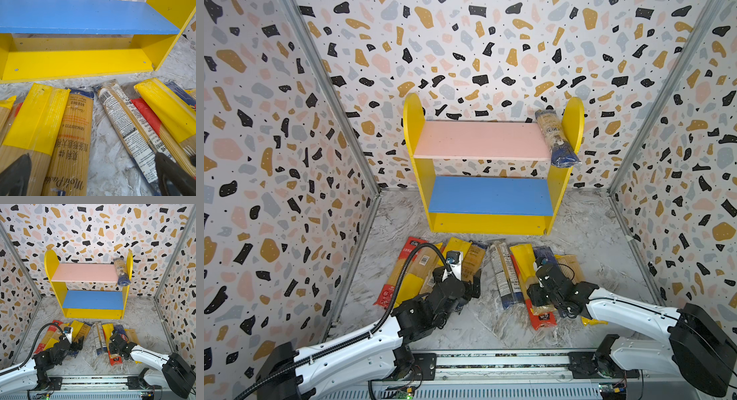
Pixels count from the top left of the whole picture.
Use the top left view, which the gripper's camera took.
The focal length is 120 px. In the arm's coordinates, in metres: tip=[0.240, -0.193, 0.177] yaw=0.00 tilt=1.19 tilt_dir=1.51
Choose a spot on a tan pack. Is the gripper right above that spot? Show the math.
Tan pack: pixel (72, 137)
Where the gripper would land: (79, 186)
Gap right in the picture ~ -0.019 m
Gap up in the picture ~ 0.073 m
Picture right, in the arm's axes = (cos(yaw), sin(yaw)) = (cos(0.00), sin(0.00)) = (1.000, 0.000)
Picture up, in the arm's axes = (-sin(yaw), cos(yaw)) = (0.000, 1.000)
Move = gap right * picture right + gap up * picture up = -0.019 * (1.000, 0.000) + 0.073 * (0.000, 1.000) = (-0.019, 0.073) m
Target = tip + move = (0.240, -0.193) + (-0.019, 0.073) = (0.221, -0.120) m
Distance to move = sqrt((-0.019)**2 + 0.073**2) = 0.075 m
Lined up (within 0.02 m)? 0.075 >= 0.02, so no
